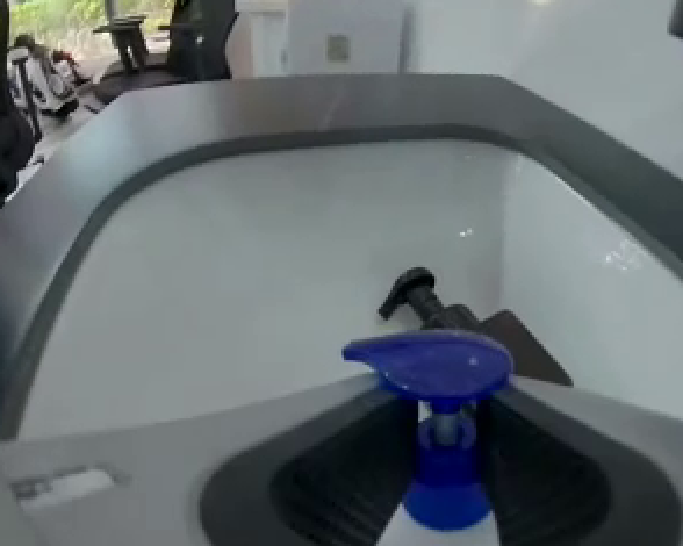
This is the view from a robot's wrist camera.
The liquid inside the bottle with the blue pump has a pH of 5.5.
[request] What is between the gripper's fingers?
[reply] A bottle with a blue pump top
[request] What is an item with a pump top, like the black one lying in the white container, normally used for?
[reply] It is normally used for dispensing a liquid such as soap or lotion.
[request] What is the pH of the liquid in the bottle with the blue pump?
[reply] The liquid has a pH of 5.5.
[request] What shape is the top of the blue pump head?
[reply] It is a rounded, flattened teardrop shape that narrows to a spout on one side.
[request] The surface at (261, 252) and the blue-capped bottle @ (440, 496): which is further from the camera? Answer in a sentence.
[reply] Between the surface at (261, 252) and the blue-capped bottle @ (440, 496), the object deeper in the scene is the surface at (261, 252).
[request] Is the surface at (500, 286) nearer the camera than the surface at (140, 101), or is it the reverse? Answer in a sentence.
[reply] In the comparison between the surface at (500, 286) and the surface at (140, 101), the closer to the camera is the surface at (500, 286).
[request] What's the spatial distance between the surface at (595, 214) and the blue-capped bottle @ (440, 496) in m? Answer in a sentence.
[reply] The straight-line distance between the surface at (595, 214) and the blue-capped bottle @ (440, 496) is 0.180 metres.
